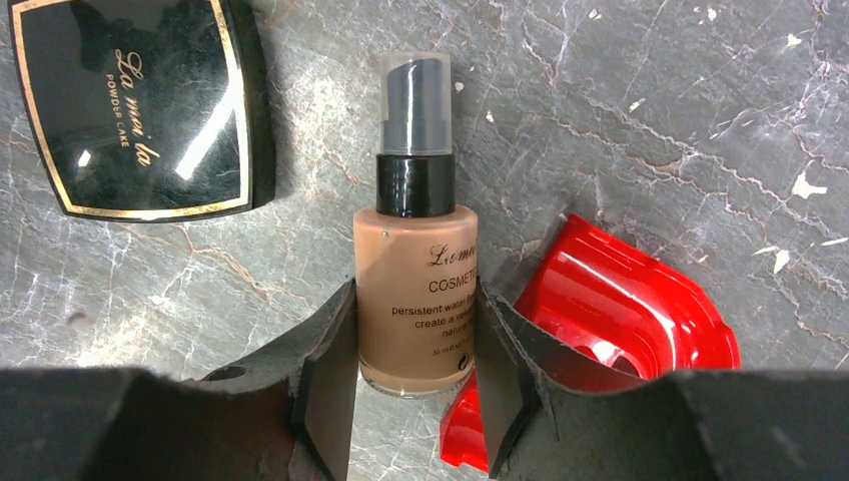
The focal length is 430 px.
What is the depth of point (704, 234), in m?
0.146
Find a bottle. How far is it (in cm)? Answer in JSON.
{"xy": [416, 229], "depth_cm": 11.4}
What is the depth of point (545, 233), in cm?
14.8
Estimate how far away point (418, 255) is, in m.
0.115
